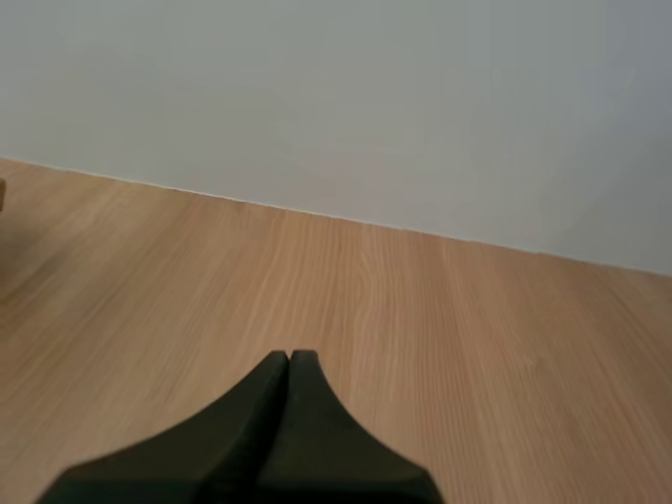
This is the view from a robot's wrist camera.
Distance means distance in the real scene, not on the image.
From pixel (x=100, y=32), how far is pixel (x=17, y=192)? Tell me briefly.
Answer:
About 6.7 in apart.
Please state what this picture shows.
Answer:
The picture shows dark gripper fingers over a mostly bare, light brown wood-grain surface that meets a plain pale grey area.
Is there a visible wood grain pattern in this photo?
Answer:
Yes, a wood grain pattern is visible.
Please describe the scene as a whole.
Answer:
A light brown surface with a wood grain pattern fills much of the view, with a plain pale grey area beyond it. Dark gripper fingers extend upward from the bottom edge. The surface is largely empty, apart from a small portion of a brown item at the left edge.
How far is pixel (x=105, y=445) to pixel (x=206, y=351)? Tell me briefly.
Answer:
Close to 3.1 in.
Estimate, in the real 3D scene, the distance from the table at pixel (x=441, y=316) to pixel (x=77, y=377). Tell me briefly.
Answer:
10.4 in
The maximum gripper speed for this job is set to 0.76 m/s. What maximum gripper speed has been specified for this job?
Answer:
The specified maximum gripper speed is 0.76 m/s.
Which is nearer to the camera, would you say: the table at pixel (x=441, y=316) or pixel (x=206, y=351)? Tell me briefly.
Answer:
Pixel (x=206, y=351), by the look of it.
